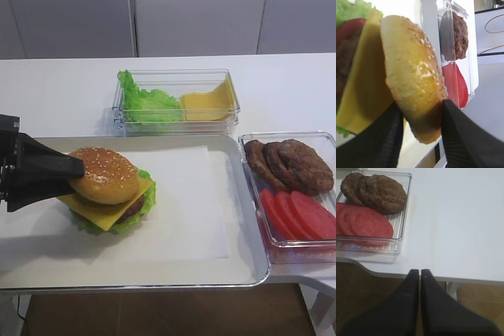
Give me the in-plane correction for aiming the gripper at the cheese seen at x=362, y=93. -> Left 3.7 cm / up 1.6 cm.
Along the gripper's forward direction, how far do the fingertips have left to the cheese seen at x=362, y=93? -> 0.6 cm.
